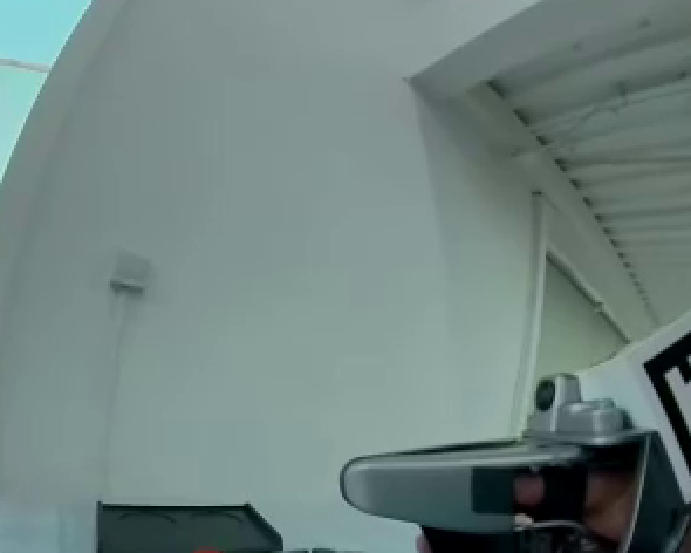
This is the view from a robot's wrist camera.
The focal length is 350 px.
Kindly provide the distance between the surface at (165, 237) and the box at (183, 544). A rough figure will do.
75 centimeters

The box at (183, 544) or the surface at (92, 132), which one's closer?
The box at (183, 544)

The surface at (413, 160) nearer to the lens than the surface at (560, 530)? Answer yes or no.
No

